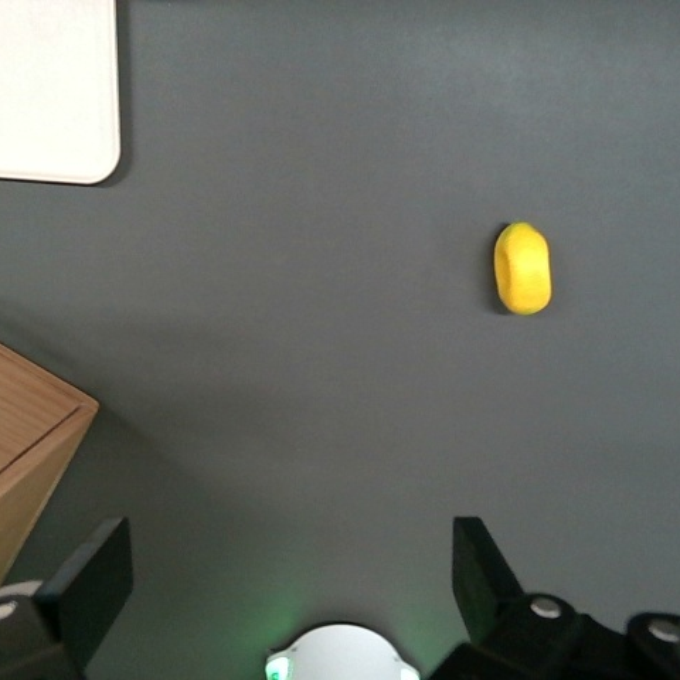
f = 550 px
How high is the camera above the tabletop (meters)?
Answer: 0.532 metres.
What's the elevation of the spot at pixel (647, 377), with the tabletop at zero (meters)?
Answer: 0.000 metres.
